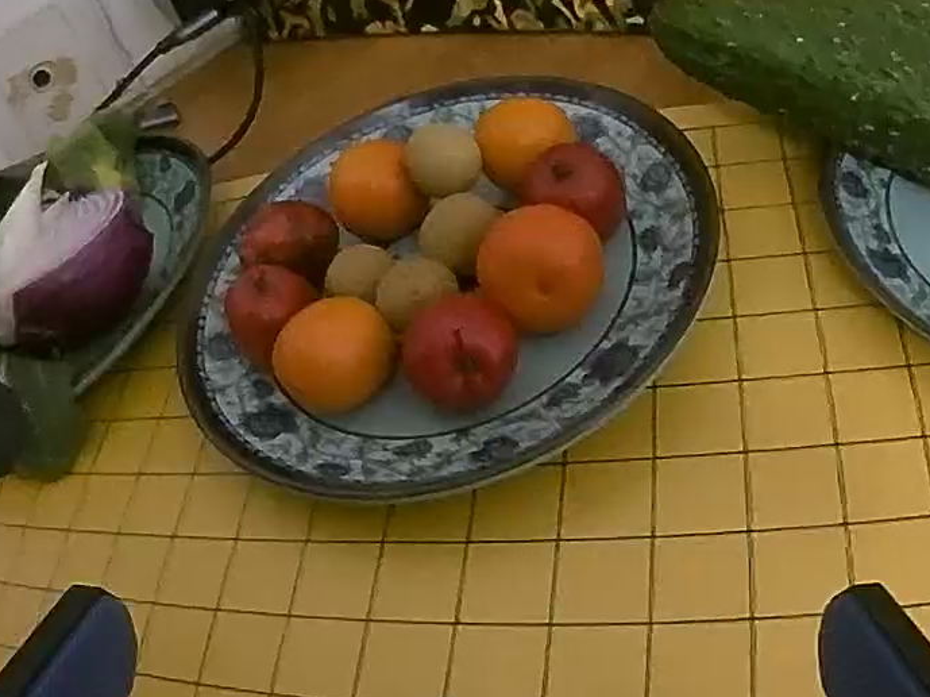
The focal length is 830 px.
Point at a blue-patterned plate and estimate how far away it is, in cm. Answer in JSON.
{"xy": [393, 447], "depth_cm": 22.9}
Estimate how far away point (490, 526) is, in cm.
21.3
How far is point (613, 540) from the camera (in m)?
0.200
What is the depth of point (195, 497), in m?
0.247
